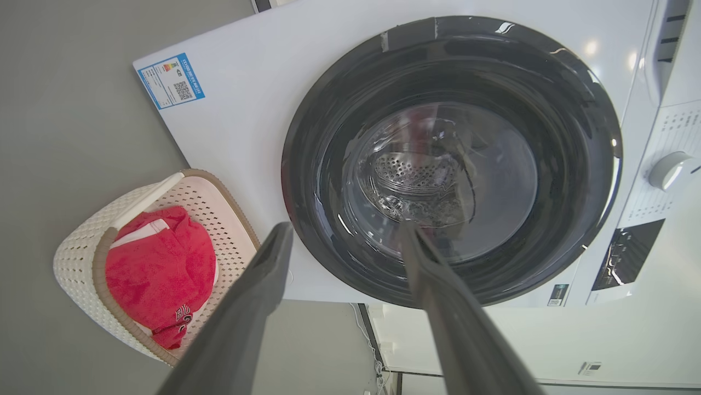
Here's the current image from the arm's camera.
camera depth of the basket located at (81, 242):
32.0 cm.
farther from camera (pixel (124, 325) vs pixel (270, 159)):
Pixel (270, 159).
less depth (pixel (548, 247) vs pixel (466, 261)):
Pixel (548, 247).
pixel (114, 162) observed depth:
46.2 cm.
pixel (182, 237) observed depth:
47.9 cm.
depth to pixel (137, 61):
49.1 cm.
